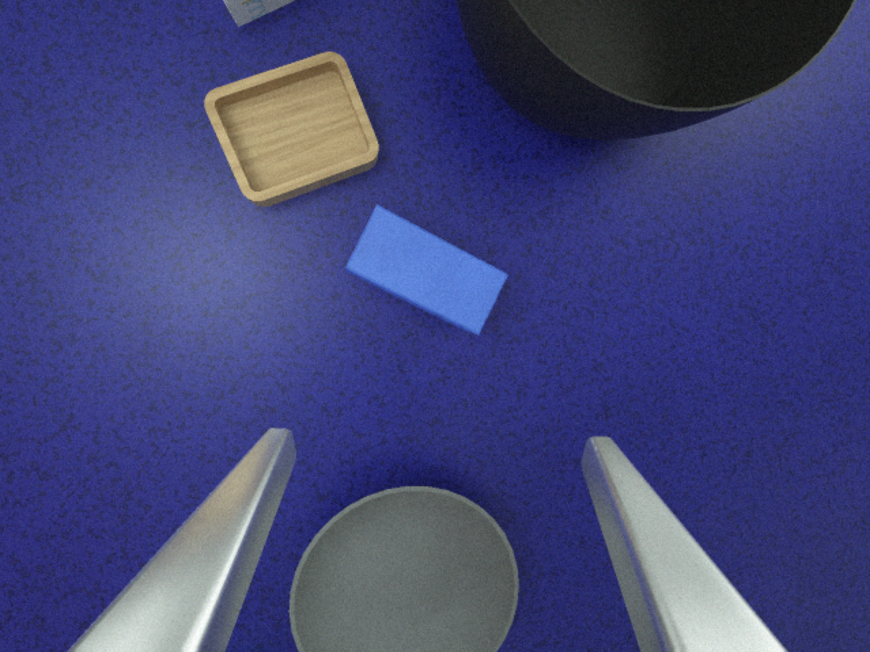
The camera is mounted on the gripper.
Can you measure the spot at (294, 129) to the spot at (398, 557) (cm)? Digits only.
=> 29.9
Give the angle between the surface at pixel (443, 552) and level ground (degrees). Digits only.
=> 0
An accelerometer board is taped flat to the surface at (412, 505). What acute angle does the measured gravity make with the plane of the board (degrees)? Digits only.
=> 58
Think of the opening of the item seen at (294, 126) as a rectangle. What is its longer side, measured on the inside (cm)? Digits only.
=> 7.8
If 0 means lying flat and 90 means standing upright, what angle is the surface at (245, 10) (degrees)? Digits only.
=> 90
